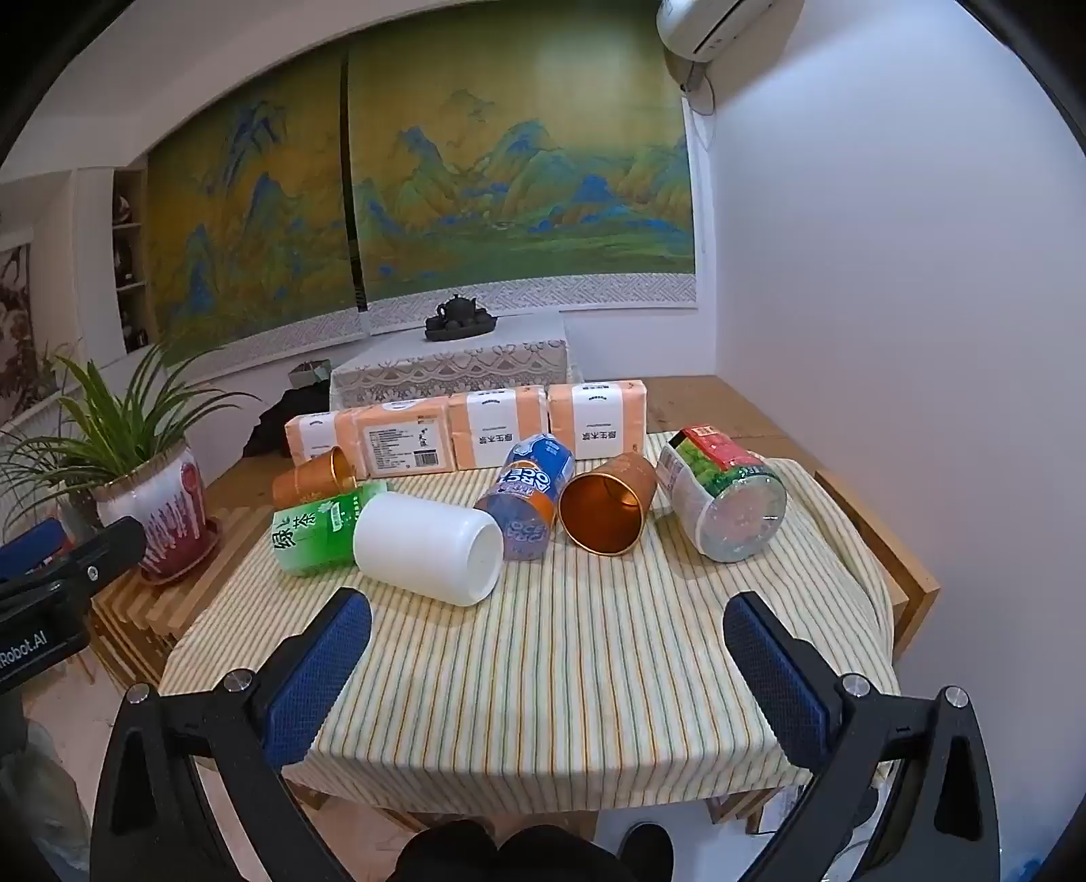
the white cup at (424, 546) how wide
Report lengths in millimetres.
67 millimetres

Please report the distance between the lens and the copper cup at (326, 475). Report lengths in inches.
15.5 inches

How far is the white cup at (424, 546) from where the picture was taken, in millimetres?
272 millimetres

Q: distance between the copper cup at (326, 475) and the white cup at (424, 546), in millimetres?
195 millimetres

